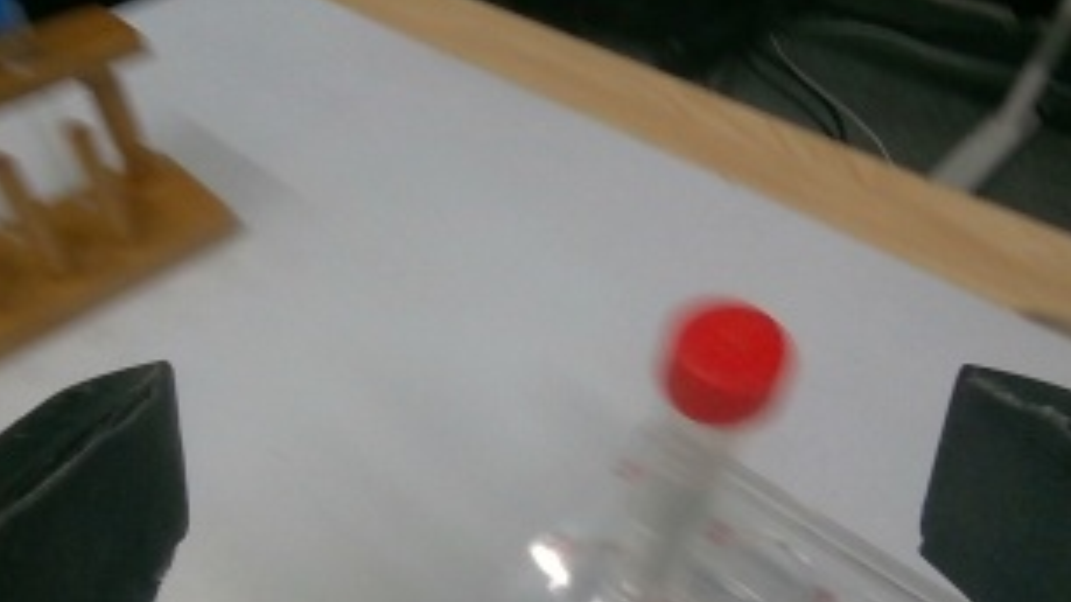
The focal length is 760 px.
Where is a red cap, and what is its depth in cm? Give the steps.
Position in the image: (729, 341)
Edge pixels: (707, 421), (745, 304)
Span in pixels = sqrt((745 - 707)**2 + (421 - 304)**2) = 123 px
Real span ~ 2.1 cm
Depth = focal length * real span / span in pixels = 760 * 2.1 / 123 = 13.0 cm
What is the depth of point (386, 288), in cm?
32.2
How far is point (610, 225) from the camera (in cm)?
34.7
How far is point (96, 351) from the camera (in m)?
0.301
